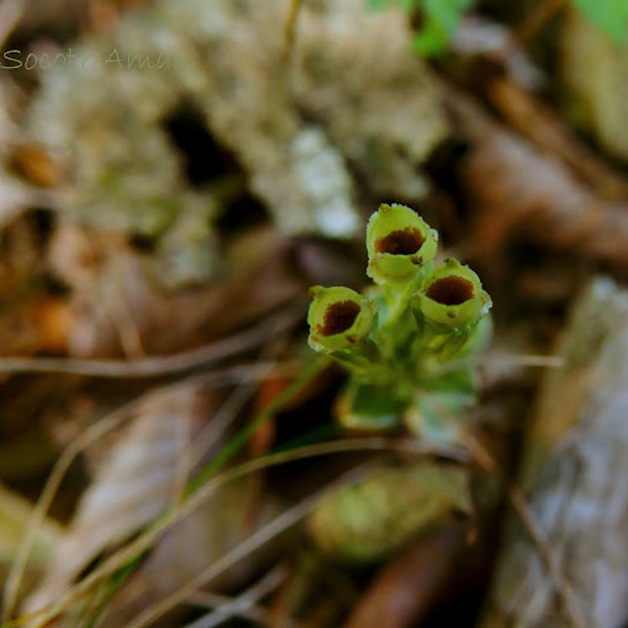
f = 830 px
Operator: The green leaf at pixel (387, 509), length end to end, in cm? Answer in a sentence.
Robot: Lengthwise, the green leaf at pixel (387, 509) comes in at around 1.8 centimeters.
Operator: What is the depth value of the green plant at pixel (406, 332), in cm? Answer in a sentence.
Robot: Looking through the camera, the green plant at pixel (406, 332) is about 7.6 centimeters away.
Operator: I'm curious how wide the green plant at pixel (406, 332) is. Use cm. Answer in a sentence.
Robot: To grasp the green plant at pixel (406, 332), the gripper must open about 1.6 centimeters.
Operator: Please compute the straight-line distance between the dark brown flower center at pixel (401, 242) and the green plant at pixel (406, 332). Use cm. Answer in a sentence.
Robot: The estimated distance from the green plant at pixel (406, 332) to the dark brown flower center at pixel (401, 242) is 1.1 centimeters.
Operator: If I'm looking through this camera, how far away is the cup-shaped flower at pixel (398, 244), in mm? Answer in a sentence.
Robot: In camera coordinates, the cup-shaped flower at pixel (398, 244) has a depth of 68 millimeters.
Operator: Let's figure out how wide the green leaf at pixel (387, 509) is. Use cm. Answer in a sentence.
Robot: The green leaf at pixel (387, 509) has a width of 0.9 centimeters.
